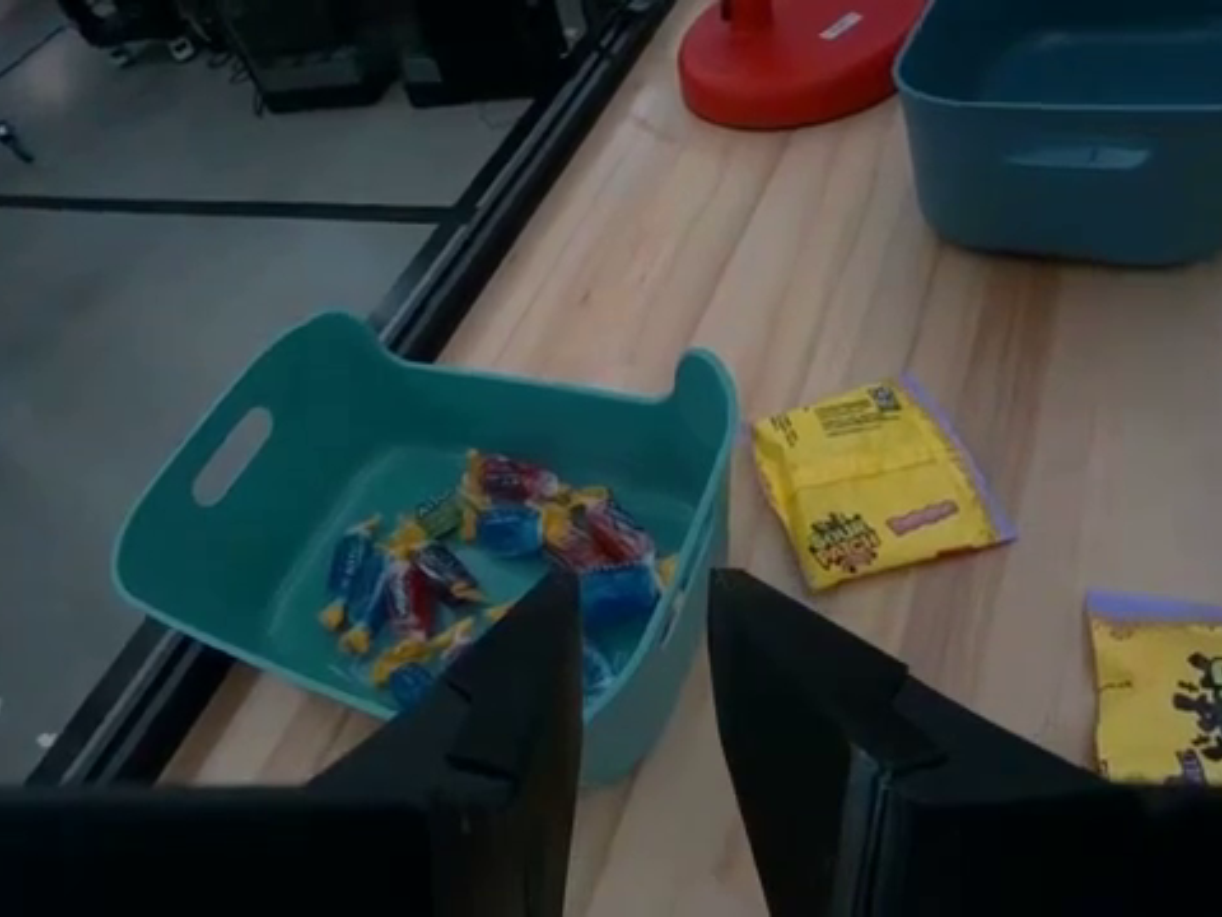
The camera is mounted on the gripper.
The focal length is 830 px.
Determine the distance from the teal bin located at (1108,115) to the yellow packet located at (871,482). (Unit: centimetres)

Roughly 14.9 centimeters in a straight line.

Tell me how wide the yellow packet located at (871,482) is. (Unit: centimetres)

My estimate is 7.1 centimeters.

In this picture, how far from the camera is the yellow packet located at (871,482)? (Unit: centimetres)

I'd estimate 29.8 centimeters.

